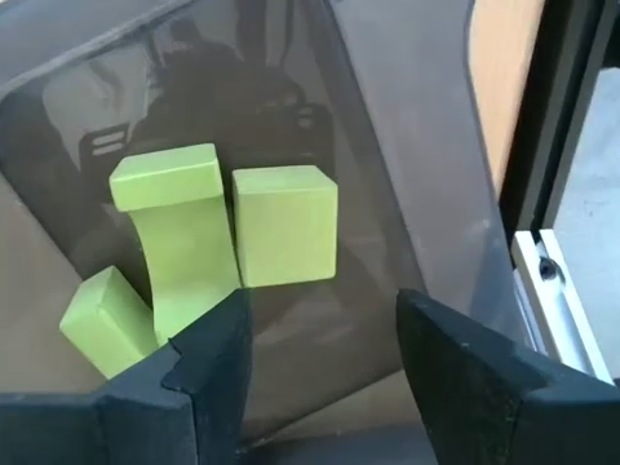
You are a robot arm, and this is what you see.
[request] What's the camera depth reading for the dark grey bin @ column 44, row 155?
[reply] ~13.1 cm
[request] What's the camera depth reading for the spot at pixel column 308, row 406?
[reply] ~20.4 cm
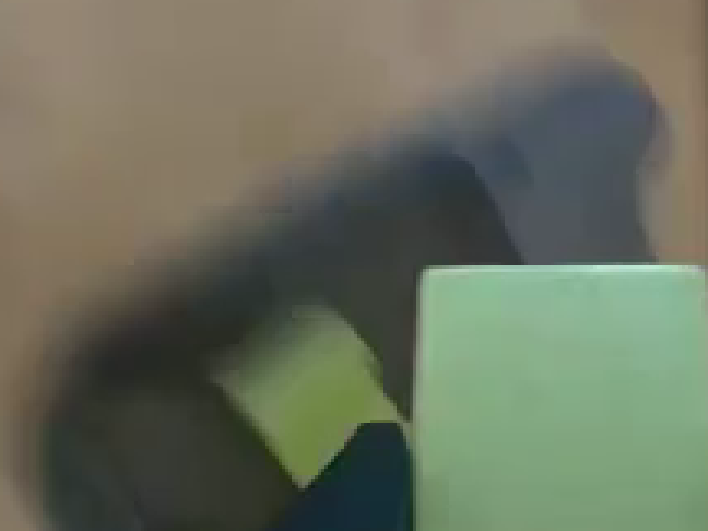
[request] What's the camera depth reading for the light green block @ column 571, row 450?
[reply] ~9.5 cm
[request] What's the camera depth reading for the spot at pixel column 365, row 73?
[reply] ~27.4 cm
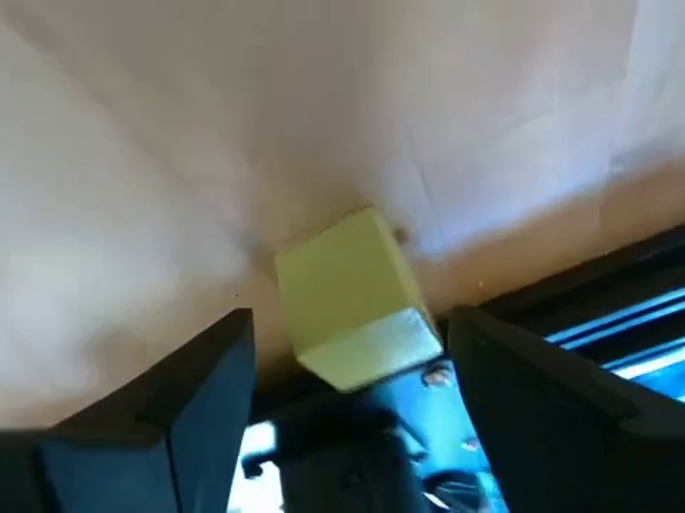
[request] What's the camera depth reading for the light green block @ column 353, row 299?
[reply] ~10.4 cm
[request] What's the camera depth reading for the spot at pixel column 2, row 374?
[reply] ~12.8 cm
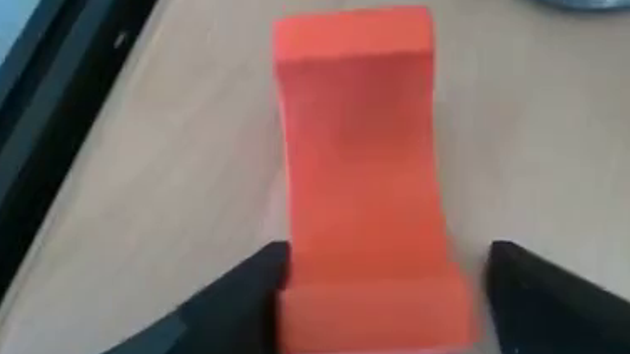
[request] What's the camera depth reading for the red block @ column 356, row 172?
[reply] ~9.3 cm
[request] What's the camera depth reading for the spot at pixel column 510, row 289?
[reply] ~9.4 cm
